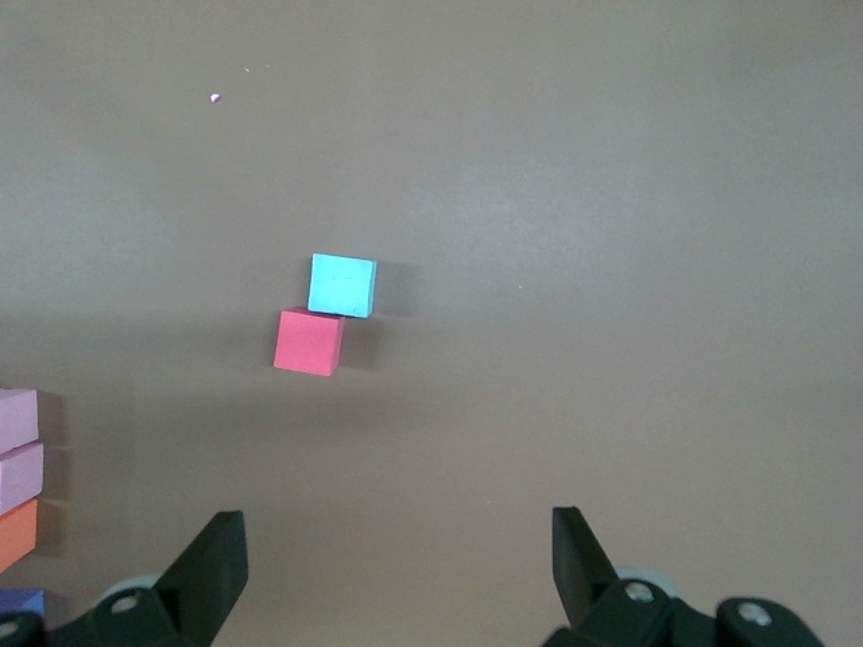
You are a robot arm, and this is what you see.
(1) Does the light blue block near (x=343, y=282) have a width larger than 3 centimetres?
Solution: yes
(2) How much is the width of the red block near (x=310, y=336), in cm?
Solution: about 6.5 centimetres
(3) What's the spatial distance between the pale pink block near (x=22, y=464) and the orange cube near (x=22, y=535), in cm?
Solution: about 9.0 centimetres
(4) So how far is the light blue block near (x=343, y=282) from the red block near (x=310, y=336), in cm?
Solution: about 6.5 centimetres
